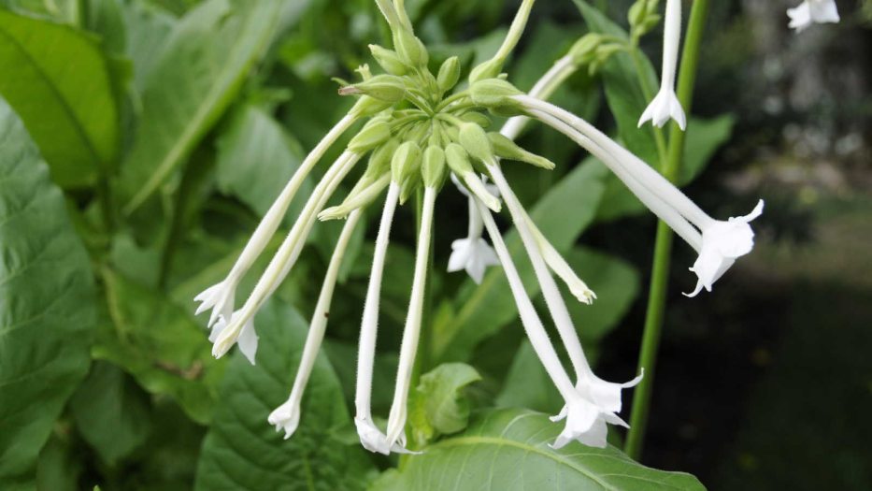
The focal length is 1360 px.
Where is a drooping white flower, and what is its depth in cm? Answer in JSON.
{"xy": [572, 396], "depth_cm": 35.1}
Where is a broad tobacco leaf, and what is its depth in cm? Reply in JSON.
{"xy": [259, 440], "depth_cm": 44.6}
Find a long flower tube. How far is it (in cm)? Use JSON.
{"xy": [369, 337], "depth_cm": 37.0}
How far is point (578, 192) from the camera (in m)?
0.61
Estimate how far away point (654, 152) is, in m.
0.46
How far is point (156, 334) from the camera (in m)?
0.56
